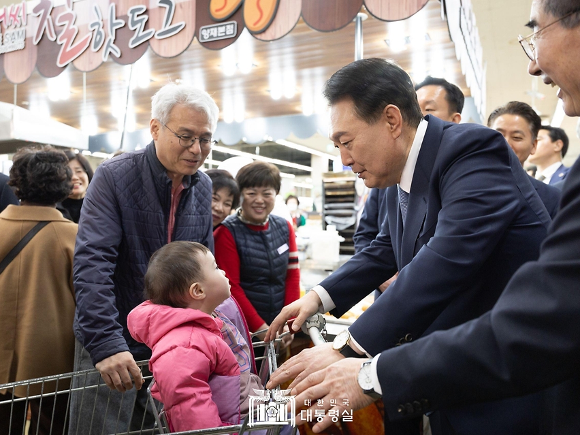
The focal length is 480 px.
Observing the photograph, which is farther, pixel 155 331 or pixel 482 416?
pixel 155 331

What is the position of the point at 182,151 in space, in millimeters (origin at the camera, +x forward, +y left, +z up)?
(2061, 455, 280)

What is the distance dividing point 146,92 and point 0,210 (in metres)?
4.68

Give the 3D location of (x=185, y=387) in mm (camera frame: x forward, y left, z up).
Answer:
(1376, 296, -483)

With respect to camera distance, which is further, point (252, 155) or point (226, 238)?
point (252, 155)

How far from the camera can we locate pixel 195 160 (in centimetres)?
211

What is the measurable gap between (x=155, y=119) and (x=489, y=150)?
144 cm

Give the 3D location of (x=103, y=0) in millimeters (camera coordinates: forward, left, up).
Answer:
(3537, 1352, 1578)

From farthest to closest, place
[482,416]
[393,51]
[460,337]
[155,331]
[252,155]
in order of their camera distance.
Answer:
1. [252,155]
2. [393,51]
3. [155,331]
4. [482,416]
5. [460,337]

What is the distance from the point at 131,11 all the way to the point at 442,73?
396 centimetres

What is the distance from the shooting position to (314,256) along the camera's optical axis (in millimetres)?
4399

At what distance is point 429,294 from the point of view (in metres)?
1.15

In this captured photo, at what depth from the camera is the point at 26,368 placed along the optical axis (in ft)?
7.65

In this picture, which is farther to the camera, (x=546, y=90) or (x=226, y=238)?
(x=546, y=90)

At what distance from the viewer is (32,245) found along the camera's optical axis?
2.41m

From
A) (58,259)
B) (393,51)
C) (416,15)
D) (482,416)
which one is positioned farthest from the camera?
(393,51)

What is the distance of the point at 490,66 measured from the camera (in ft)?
30.3

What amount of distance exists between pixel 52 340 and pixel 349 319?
1.62 metres

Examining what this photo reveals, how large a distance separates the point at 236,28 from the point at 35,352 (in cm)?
208

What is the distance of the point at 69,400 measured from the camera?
1842 mm

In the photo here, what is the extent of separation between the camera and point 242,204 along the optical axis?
9.76ft

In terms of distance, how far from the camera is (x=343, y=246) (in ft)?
18.7

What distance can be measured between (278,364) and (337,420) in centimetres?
126
